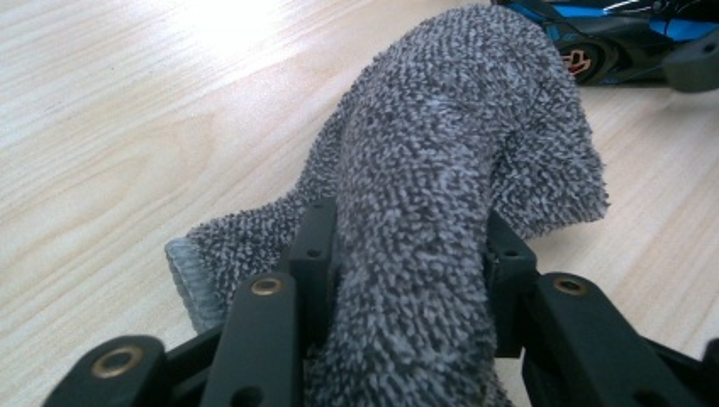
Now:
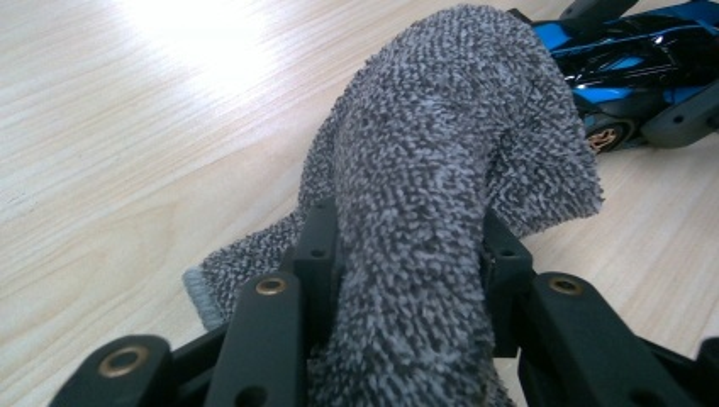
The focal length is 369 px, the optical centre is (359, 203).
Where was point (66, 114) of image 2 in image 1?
[94, 28]
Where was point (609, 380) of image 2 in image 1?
on the gripper
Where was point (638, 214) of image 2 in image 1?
[687, 131]
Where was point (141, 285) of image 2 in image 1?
[184, 189]
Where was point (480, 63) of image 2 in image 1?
moved
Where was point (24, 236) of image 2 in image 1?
[64, 142]
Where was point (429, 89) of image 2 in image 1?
moved
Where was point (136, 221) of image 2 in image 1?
[174, 129]
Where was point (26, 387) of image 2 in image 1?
[81, 276]
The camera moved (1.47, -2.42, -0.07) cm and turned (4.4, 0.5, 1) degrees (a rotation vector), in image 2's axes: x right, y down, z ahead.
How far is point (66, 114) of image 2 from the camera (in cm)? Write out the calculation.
Match in image 1: (94, 28)
Lens distortion: small
Without the rotation = (94, 28) rotated by (-4.4, -0.5, -1) degrees = (95, 65)
Shift in y = 65 - 114 = -49 px
Pixels from centre = 65 - 203 = -138 px
Depth = (focal length * move down - pixels from centre * move ahead) / shift = (369 * (-2.42) - (-138) * (-0.07)) / (-49) = (-892.98 - 9.66) / (-49) = -902.64 / (-49) = 18.4 cm
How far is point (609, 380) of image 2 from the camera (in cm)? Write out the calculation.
Match in image 1: it moves with the camera, so can't triangulate
Estimated depth: about 4.7 cm
